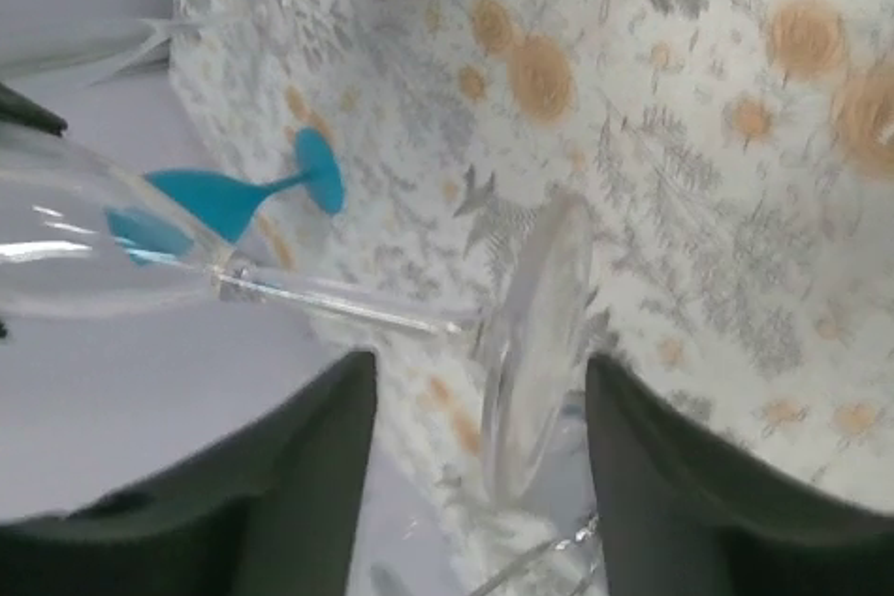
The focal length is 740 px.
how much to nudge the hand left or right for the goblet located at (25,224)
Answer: 12.6 centimeters to the left.
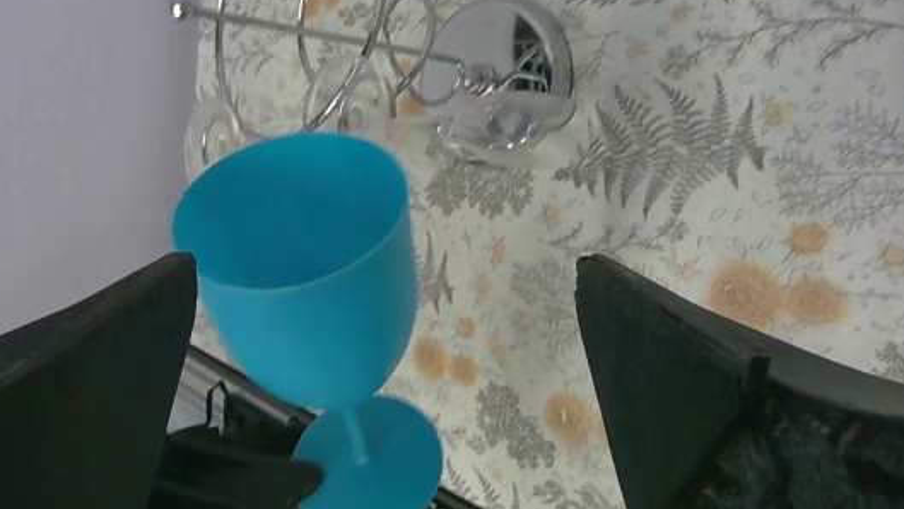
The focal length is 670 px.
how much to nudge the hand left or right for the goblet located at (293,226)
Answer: 3.8 centimeters to the left.
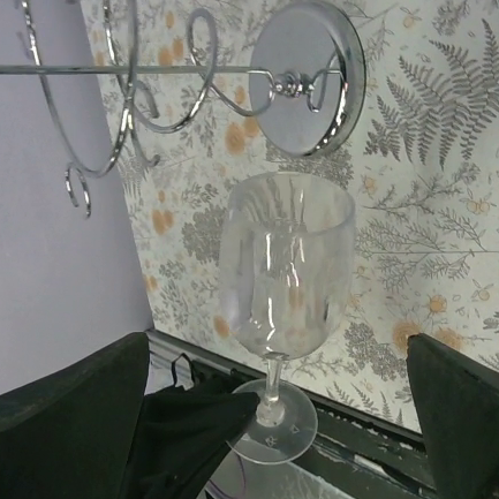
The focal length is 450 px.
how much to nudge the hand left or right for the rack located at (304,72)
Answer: 2.4 centimeters to the right.
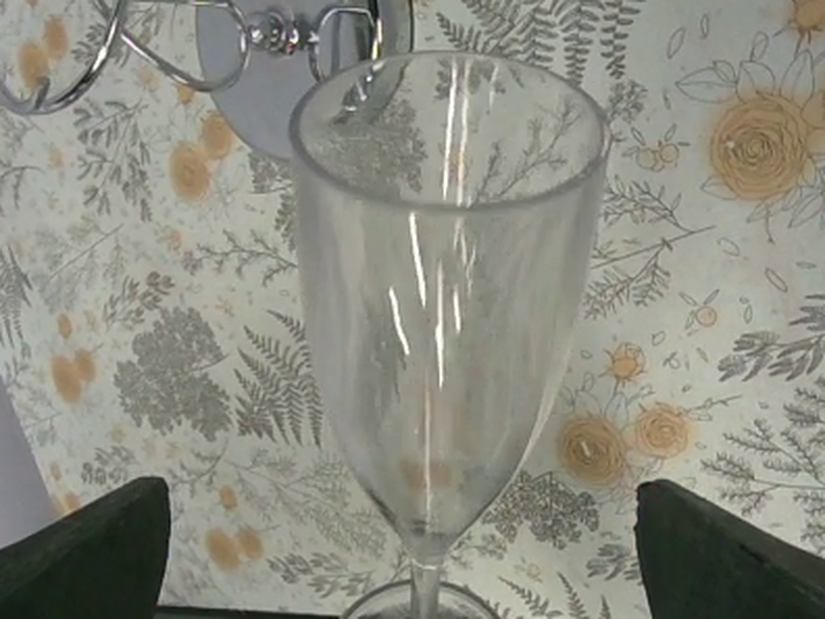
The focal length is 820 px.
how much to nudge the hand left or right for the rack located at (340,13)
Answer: 3.4 centimeters to the left.
